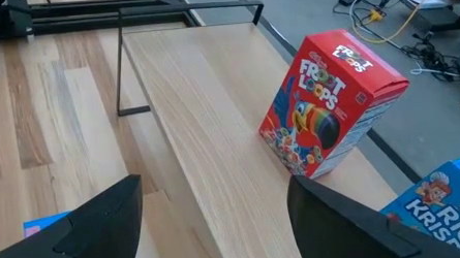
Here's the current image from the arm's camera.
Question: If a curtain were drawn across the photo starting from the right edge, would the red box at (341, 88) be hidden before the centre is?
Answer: Yes

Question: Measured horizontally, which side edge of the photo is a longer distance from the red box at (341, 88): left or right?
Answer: Left

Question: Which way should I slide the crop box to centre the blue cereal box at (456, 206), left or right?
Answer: Right

